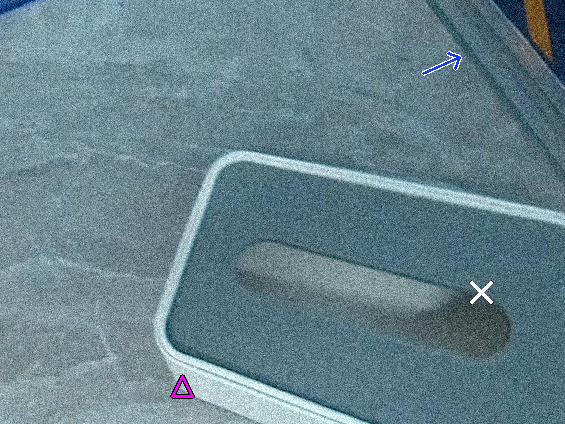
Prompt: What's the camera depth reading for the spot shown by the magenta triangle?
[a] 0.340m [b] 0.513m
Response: a

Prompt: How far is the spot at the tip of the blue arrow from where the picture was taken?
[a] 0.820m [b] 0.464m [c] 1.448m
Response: b

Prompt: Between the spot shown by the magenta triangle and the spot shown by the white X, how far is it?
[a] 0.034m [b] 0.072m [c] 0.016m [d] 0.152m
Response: d

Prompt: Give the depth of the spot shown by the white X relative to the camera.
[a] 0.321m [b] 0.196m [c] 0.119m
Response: a

